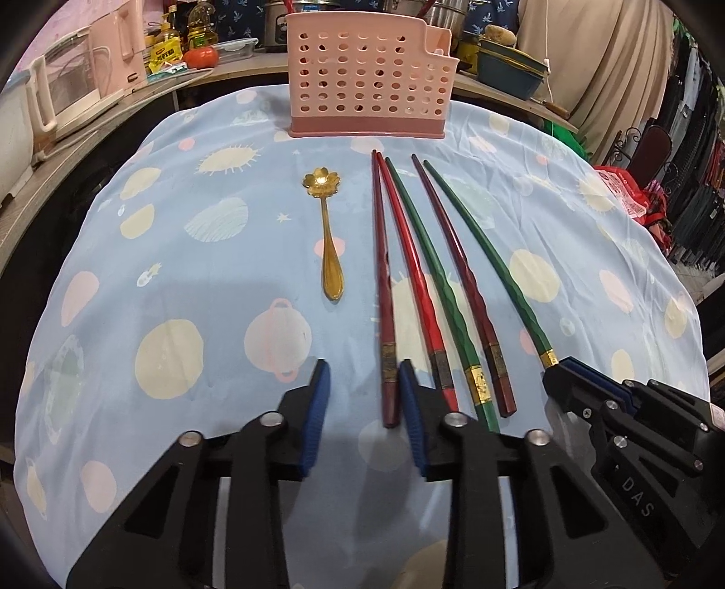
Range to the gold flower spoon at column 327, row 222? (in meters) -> It's about 0.183 m away.
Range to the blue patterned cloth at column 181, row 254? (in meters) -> It's about 0.154 m away.
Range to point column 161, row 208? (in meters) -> It's about 0.179 m away.
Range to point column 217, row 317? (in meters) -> It's about 0.136 m away.
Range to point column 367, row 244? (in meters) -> It's about 0.174 m away.
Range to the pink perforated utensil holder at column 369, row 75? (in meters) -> It's about 0.219 m away.
